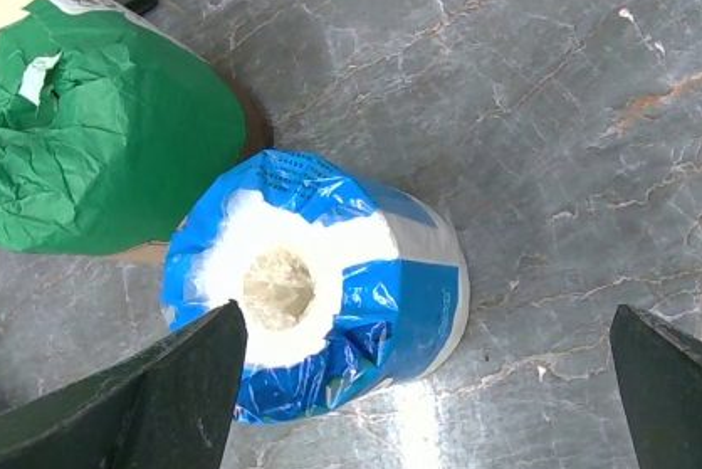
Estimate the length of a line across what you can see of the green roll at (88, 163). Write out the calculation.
Physical size ~ 11.5 cm
Opposite edges: (51, 251), (149, 23)
Size in the image = sqrt((149 - 51)**2 + (251 - 23)**2) = 248 px
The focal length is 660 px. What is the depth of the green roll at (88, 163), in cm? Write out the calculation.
Depth = focal length * physical size / size in the image = 660 * 11.5 / 248 = 30.6 cm
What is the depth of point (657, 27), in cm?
33.1
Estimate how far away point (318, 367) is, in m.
0.254
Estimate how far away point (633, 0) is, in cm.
33.6
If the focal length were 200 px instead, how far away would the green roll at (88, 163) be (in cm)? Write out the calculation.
Depth = focal length * physical size / size in the image = 200 * 11.5 / 248 = 9.3 cm
